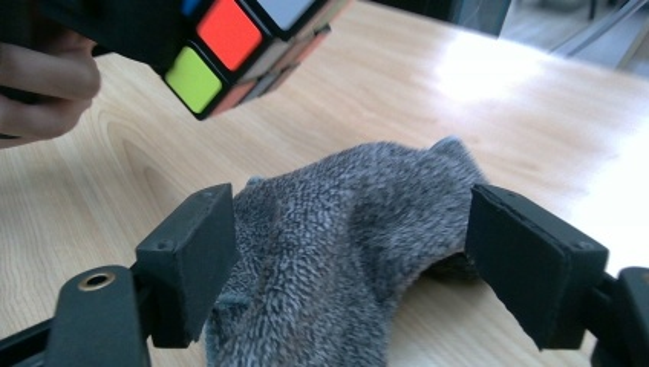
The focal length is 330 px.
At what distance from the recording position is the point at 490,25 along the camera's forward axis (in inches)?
66.89

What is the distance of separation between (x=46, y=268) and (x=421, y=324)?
8.54 inches

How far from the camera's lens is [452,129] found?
297 millimetres

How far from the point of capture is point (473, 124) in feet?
0.990

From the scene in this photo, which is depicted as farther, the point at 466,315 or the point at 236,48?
the point at 466,315

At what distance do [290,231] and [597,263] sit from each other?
4.41 inches

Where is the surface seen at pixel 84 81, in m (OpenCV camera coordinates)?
(-0.114, -0.049, 0.158)

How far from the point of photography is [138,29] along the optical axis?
8.7 cm

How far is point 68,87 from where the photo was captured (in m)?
0.154

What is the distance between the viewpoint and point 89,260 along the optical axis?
199 millimetres

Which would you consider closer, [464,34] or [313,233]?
[313,233]

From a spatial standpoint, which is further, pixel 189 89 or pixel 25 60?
pixel 25 60

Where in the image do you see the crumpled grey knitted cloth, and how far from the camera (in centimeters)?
[345,230], 16.0 centimeters

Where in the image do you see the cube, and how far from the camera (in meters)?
[230,38], 0.089 meters

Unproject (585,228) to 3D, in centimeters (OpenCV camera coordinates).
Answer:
(16.9, 2.9, 21.3)

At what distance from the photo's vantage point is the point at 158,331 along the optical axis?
68mm

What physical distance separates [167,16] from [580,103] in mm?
386

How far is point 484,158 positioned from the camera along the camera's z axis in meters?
0.266

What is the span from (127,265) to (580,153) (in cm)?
34.3
